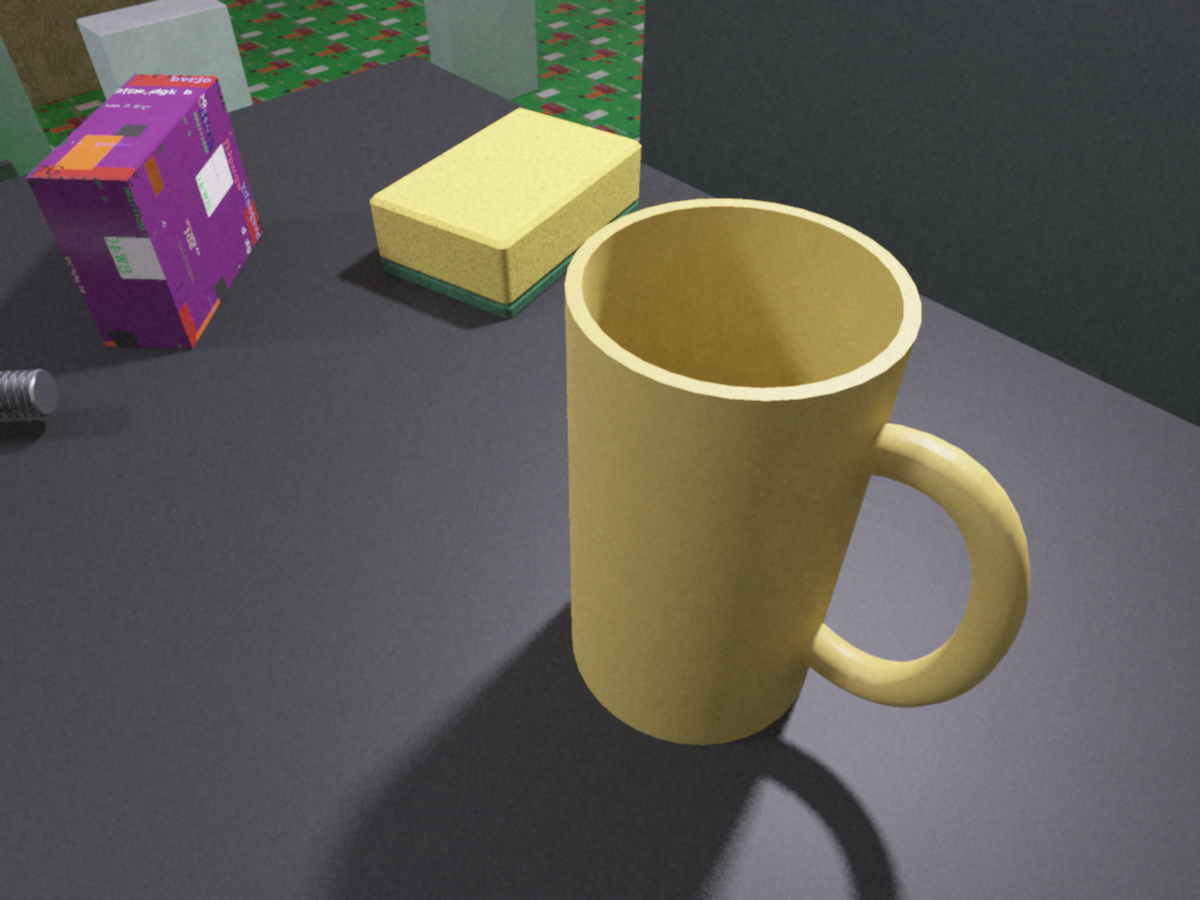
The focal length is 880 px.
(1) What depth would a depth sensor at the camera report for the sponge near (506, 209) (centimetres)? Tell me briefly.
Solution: 34.4 centimeters, roughly.
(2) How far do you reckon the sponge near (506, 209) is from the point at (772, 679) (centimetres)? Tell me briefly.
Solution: Roughly 21.6 centimeters in a straight line.
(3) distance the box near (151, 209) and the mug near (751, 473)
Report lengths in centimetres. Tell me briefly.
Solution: I'd say 24.8 centimeters.
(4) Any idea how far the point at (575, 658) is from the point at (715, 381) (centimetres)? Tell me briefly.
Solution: About 8.4 centimeters apart.
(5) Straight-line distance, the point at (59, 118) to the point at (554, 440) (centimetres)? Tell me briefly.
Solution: Looks like 278.6 centimeters.
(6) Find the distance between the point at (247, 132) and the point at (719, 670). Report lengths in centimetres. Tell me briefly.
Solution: roughly 40.7 centimeters
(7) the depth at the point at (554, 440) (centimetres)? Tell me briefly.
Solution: Roughly 30.0 centimeters.
